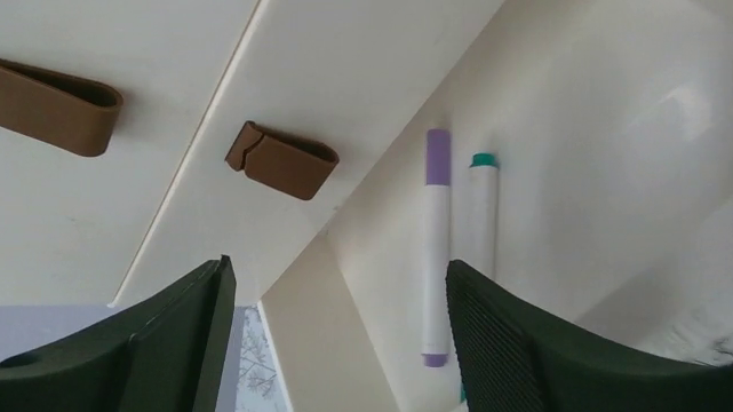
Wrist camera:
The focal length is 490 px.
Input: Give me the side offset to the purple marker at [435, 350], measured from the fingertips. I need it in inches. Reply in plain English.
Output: The left/right gap between the gripper fingers and the purple marker at [435, 350] measures 2.0 inches to the right.
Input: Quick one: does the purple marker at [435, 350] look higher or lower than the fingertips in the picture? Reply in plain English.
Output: The purple marker at [435, 350] is lower in the picture.
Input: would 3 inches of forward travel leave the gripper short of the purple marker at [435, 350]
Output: nope
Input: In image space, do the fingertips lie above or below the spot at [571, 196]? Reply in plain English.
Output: In the camera image, the fingertips are below the spot at [571, 196].
